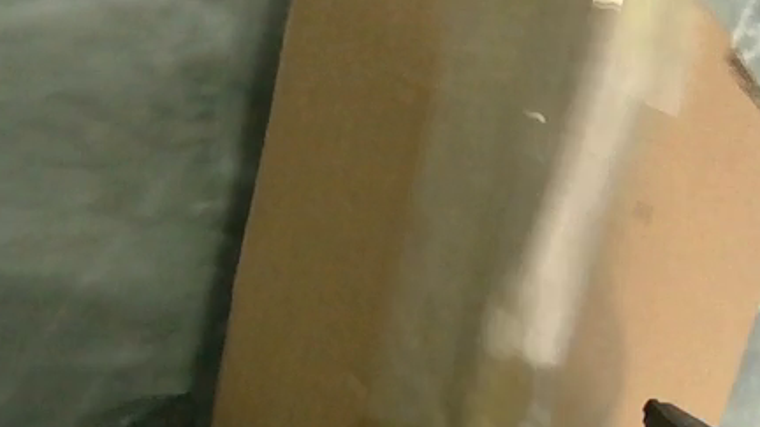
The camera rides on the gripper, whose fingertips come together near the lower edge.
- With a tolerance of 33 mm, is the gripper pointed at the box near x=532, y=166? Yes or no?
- no
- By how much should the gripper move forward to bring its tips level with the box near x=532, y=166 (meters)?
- 0.006 m
